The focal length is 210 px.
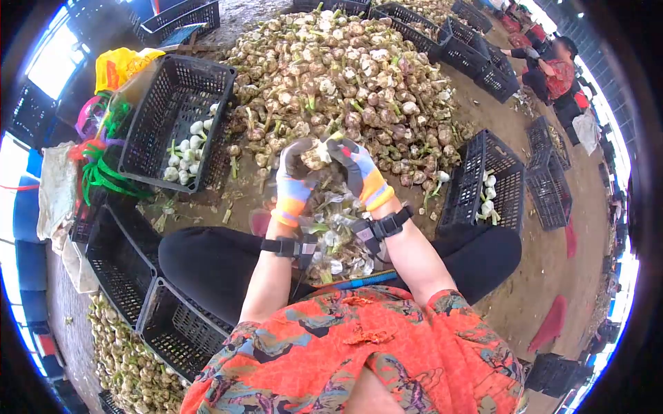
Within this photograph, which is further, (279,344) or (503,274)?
(503,274)

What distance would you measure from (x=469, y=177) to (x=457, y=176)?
10.4 centimetres

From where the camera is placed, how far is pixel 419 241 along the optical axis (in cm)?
32.8

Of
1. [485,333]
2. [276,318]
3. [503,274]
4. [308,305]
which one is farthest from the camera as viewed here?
[503,274]

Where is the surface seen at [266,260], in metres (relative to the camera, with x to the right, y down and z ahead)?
(-0.096, 0.097, 0.365)

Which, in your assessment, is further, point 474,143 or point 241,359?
point 474,143

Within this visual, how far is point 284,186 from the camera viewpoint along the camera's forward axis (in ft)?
1.245

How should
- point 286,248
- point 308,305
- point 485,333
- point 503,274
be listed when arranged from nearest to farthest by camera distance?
point 485,333 → point 308,305 → point 286,248 → point 503,274

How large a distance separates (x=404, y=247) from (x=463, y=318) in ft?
0.540

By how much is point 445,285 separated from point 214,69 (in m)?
0.910

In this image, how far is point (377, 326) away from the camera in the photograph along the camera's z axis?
0.750 ft

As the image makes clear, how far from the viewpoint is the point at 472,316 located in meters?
0.203

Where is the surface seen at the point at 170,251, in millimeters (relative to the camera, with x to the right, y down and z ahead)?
(-282, 84, 319)

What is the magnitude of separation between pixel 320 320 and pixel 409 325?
116 millimetres

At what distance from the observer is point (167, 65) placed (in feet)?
1.572

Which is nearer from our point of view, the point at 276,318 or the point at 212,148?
the point at 276,318

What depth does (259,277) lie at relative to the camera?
350 millimetres

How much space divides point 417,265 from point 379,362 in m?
0.198

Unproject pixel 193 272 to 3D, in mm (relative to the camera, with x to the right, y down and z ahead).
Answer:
(-241, 126, 337)

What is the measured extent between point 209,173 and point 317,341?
75.6 cm

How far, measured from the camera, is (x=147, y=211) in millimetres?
701

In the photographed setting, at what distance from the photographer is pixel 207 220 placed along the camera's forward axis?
72.3cm

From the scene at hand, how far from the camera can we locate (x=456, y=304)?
23.5cm
